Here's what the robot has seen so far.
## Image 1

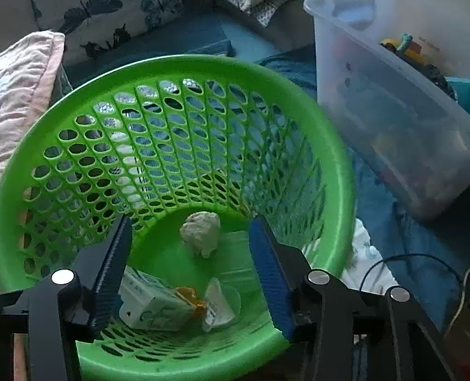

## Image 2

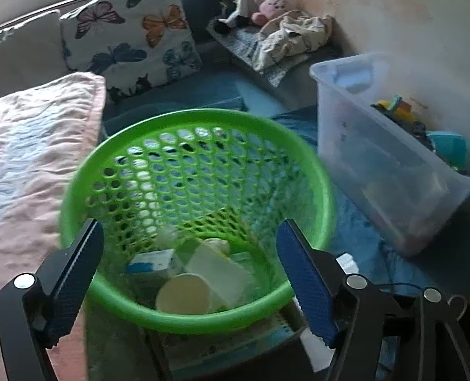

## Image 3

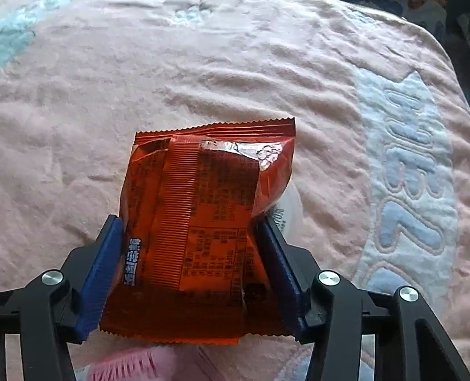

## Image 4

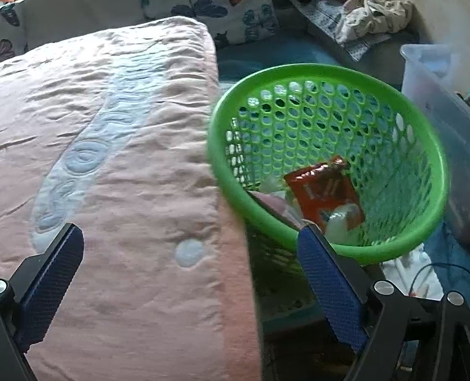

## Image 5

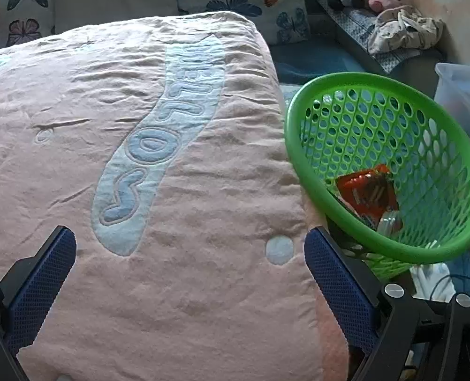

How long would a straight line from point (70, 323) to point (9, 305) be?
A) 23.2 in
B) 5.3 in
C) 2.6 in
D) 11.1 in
B

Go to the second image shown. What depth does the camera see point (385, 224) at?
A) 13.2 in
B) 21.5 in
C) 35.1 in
B

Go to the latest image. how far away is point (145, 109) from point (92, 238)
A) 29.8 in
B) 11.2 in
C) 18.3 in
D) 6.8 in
D

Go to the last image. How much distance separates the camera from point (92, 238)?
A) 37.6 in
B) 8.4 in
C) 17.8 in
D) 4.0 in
B

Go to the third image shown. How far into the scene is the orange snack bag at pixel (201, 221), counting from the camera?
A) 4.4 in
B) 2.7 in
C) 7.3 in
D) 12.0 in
A

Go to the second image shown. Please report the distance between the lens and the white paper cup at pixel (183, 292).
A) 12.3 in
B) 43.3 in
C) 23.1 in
A

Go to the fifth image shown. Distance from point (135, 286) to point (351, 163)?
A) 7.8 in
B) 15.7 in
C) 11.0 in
B

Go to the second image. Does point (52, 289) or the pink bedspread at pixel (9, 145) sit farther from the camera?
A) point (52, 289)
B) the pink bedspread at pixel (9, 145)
B

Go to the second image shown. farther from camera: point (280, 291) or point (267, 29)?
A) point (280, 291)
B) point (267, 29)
B

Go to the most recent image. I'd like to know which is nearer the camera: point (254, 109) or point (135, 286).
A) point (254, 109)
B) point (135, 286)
B

